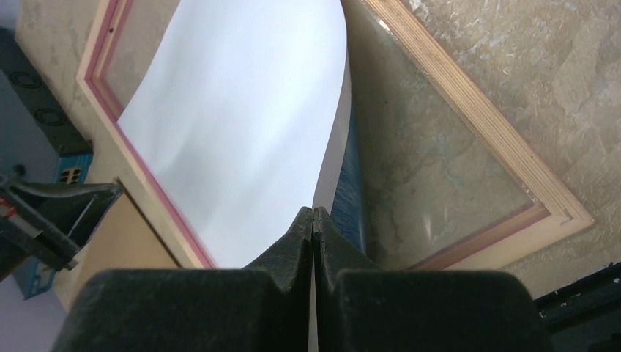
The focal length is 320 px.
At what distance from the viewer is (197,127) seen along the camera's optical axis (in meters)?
0.336

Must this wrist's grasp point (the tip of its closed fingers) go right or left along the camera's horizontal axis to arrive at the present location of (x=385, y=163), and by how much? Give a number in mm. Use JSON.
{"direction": "right", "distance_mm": 55}

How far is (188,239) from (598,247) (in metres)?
0.368

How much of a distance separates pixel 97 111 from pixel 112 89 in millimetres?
33

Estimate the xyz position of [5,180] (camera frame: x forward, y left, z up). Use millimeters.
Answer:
(245, 242, 1)

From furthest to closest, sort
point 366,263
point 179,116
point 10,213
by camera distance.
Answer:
point 179,116, point 10,213, point 366,263

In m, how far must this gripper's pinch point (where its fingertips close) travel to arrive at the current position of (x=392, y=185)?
0.115

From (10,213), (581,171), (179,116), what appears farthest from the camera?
(179,116)

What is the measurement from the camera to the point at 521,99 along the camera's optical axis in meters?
0.194

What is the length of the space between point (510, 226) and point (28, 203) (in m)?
0.373

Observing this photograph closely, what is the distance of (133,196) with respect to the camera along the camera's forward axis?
437 millimetres

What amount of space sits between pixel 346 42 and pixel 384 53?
0.029m

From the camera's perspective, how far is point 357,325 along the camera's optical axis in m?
0.031

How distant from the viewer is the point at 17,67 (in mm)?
482

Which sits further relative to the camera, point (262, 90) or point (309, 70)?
point (262, 90)

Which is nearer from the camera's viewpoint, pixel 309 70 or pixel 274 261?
pixel 274 261

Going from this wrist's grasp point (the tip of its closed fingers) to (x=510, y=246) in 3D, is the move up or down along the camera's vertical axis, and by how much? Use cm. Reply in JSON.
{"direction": "down", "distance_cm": 2.6}

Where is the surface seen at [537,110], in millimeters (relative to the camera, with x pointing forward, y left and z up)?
(191, -134, 43)

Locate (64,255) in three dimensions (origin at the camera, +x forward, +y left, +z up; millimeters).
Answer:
(290, 233, -68)

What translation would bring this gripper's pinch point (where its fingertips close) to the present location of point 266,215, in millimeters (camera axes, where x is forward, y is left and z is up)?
(158, 47, -18)

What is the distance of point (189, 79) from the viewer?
33.0cm

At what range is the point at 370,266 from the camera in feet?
0.261

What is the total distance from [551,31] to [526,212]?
107 millimetres

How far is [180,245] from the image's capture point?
0.405 meters

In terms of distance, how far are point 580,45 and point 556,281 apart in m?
0.145

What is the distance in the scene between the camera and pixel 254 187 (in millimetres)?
309

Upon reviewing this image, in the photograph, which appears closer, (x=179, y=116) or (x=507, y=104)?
(x=507, y=104)
